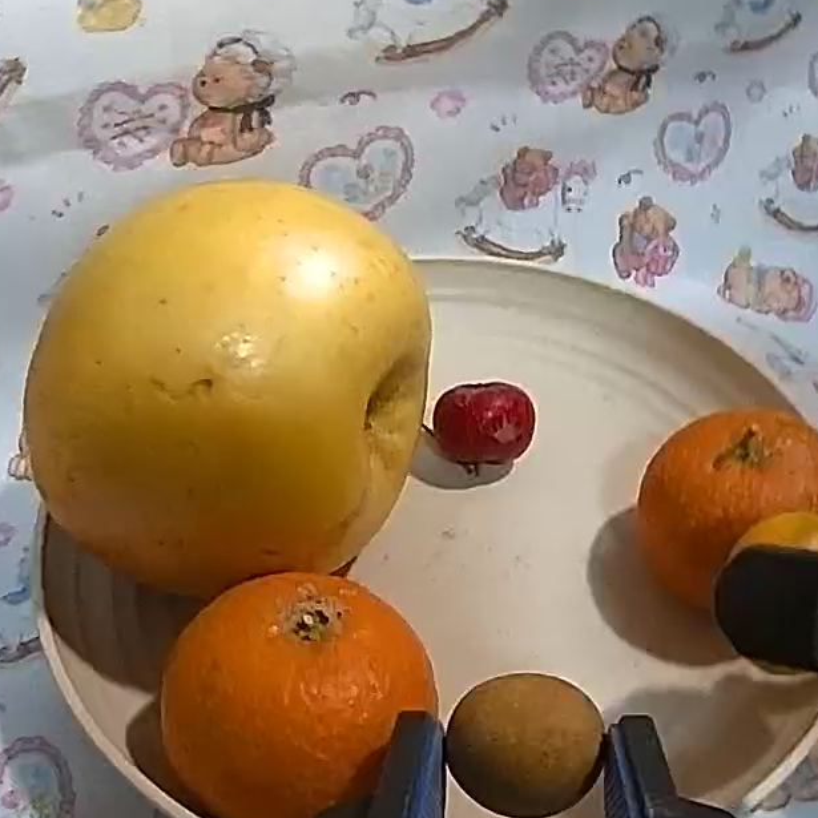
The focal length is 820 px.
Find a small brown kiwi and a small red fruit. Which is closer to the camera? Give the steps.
Small brown kiwi: pixel (522, 745), depth ≈ 11.5 cm
Small red fruit: pixel (482, 422), depth ≈ 20.4 cm
Comparison: 11.5 < 20.4
Answer: small brown kiwi
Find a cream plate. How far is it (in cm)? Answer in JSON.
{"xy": [587, 357], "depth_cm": 24.7}
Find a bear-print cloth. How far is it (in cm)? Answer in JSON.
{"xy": [652, 79], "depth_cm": 24.7}
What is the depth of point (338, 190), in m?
0.225
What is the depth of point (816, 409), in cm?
26.0
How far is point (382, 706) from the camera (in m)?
0.130
